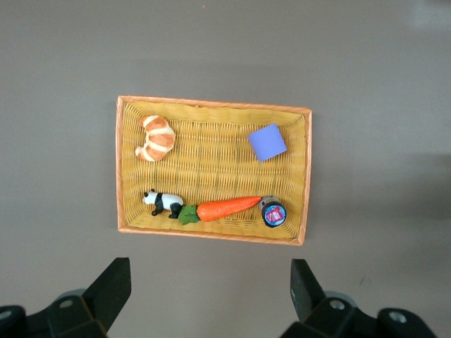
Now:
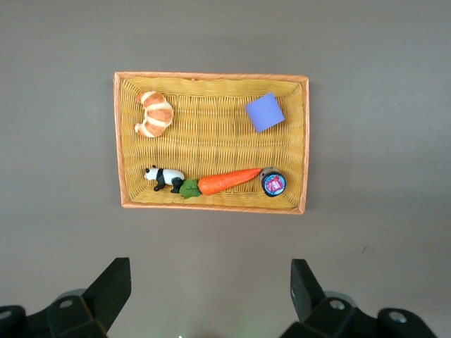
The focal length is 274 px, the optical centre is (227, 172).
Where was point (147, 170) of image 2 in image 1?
[146, 194]
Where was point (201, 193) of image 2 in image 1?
[199, 219]
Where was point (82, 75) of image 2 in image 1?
[84, 96]
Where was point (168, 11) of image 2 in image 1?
[174, 37]
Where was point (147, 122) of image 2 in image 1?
[148, 147]
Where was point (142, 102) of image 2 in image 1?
[144, 126]
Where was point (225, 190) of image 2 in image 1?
[224, 217]
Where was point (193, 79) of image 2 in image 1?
[197, 106]
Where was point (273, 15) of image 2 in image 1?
[278, 46]
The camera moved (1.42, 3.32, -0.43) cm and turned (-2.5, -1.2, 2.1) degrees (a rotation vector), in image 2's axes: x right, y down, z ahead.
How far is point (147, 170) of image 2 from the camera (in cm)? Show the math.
Match in image 1: (146, 194)
Lens distortion: small
With the camera's turn undone = (146, 194) rotated by (2.5, 1.2, -2.1) degrees = (153, 185)
Disparity in y = 185 - 170 = 15 px
Pixels from centre = 185 - 172 = 13 px
Depth = (focal length * move down - pixels from centre * move ahead) / disparity = (274 * 3.32 - 13 * (-0.43)) / 15 = (909.68 - (-5.59)) / 15 = 915.27 / 15 = 61.0 cm
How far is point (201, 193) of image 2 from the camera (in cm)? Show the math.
Match in image 1: (199, 219)
Lens distortion: small
With the camera's turn undone = (199, 219) rotated by (2.5, 1.2, -2.1) degrees = (206, 208)
Disparity in y = 208 - 193 = 15 px
Pixels from centre = 208 - 172 = 36 px
Depth = (focal length * move down - pixels from centre * move ahead) / disparity = (274 * 3.32 - 36 * (-0.43)) / 15 = (909.68 - (-15.48)) / 15 = 925.16 / 15 = 61.7 cm
